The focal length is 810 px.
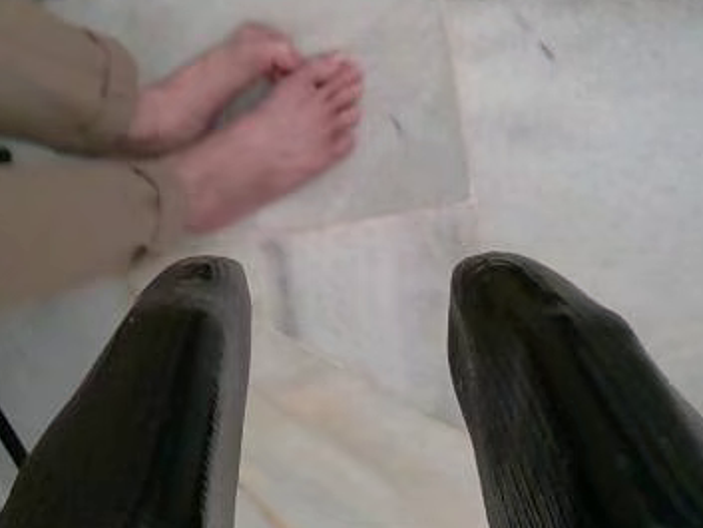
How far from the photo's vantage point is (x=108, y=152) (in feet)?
2.365

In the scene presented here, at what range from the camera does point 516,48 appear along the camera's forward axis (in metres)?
0.685

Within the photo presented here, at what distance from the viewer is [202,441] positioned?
0.213 feet

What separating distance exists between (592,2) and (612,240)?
19.3 cm

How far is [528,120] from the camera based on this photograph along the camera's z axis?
680 mm

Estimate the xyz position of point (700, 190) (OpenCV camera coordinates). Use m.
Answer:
(0.262, -0.056, 0.626)

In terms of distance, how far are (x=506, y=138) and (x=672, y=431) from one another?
0.640 m

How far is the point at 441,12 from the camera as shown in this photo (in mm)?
712

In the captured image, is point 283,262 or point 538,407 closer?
point 538,407

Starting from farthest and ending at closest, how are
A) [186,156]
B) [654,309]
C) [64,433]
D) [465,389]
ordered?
[186,156] → [654,309] → [465,389] → [64,433]

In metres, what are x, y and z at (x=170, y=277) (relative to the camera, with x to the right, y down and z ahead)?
(-0.020, 0.002, 0.088)

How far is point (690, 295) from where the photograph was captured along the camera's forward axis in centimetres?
62.8

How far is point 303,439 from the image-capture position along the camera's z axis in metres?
0.763

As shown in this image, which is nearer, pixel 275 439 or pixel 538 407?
pixel 538 407

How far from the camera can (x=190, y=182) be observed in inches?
28.09

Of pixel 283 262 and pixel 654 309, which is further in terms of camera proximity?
pixel 283 262

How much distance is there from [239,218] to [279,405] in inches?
7.15

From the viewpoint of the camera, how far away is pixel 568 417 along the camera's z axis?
0.069m

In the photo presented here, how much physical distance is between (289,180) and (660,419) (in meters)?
0.680

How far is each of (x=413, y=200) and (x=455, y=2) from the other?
177mm

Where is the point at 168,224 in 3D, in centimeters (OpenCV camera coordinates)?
(-15.5, -3.4, 67.8)

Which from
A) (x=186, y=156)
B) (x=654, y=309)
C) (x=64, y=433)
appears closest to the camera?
(x=64, y=433)
